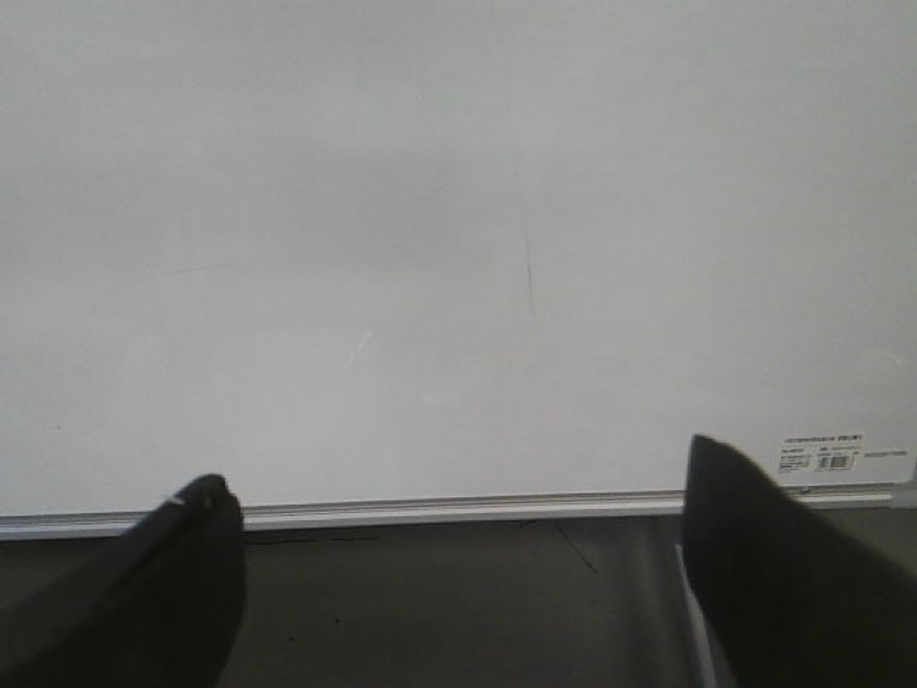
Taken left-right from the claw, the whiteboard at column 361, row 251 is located 5 centimeters to the left.
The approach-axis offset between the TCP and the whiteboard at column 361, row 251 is 25 centimeters.
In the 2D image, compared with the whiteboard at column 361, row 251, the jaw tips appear lower.
